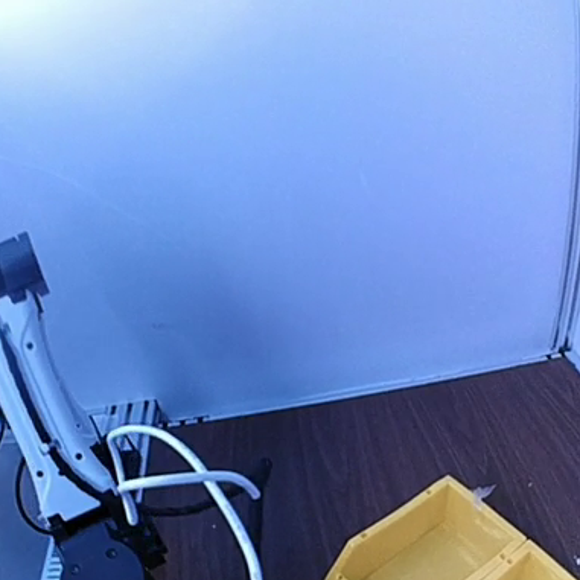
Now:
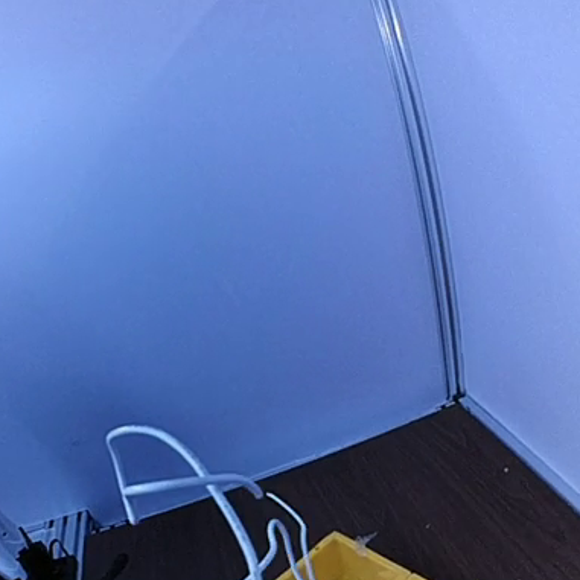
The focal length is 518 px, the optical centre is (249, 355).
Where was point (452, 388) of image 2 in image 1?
[560, 339]
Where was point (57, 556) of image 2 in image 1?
[121, 449]
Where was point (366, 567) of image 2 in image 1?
[472, 521]
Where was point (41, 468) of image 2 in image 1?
[114, 348]
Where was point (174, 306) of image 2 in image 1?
[301, 191]
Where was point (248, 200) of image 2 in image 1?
[405, 91]
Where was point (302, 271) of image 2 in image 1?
[445, 181]
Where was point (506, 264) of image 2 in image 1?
out of view
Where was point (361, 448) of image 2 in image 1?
[465, 383]
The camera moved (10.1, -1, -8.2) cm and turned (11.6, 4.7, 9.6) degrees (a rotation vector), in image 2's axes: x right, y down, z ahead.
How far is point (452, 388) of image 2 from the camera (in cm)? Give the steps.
In image 1: (560, 339)
Lens distortion: too large to triangulate
Depth by eye ≈ 92.9 cm
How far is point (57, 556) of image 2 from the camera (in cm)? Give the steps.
In image 1: (121, 449)
Lens distortion: too large to triangulate
Depth by eye ≈ 79.6 cm
